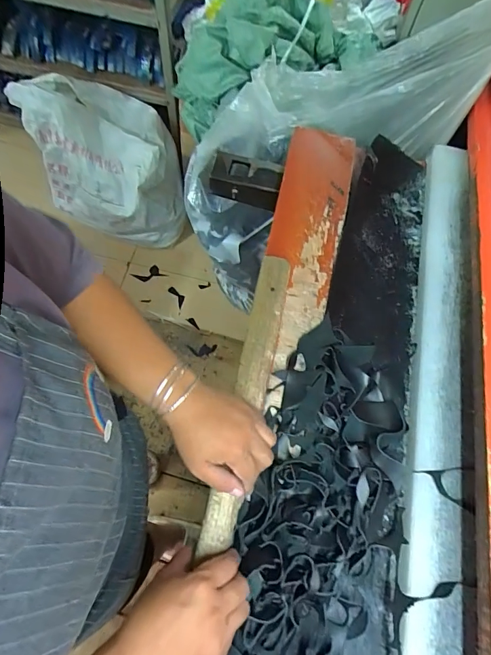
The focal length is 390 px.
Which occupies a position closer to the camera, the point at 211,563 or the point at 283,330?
the point at 211,563

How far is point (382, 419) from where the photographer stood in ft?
1.687

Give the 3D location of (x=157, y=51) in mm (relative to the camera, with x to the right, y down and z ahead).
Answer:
(-286, -899, 1277)

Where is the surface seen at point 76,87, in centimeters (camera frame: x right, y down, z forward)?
(-55.6, -79.1, 129.4)

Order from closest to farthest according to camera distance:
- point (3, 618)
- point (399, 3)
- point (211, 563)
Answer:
point (3, 618), point (211, 563), point (399, 3)

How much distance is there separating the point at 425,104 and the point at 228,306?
3.611 feet

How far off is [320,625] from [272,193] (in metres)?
0.612

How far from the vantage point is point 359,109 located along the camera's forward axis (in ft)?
2.236

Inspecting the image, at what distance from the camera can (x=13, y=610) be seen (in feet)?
0.700

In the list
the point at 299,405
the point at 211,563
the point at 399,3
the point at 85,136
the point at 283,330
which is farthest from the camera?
the point at 85,136

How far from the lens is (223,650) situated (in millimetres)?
336

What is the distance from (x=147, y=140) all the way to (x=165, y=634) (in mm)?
1414

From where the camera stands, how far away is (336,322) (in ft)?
1.814

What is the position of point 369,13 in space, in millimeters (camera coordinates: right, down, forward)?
(369, -934, 1162)

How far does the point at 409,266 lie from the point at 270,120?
15.06 inches

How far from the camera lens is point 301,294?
1.846 ft

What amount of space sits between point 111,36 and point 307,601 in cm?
161.6

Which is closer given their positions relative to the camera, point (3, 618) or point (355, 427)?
point (3, 618)

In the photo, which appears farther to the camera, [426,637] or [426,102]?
[426,102]

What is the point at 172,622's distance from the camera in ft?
1.059

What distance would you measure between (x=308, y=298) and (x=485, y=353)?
0.763ft

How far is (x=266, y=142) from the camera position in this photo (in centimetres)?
75.2

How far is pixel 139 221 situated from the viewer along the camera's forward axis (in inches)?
56.54
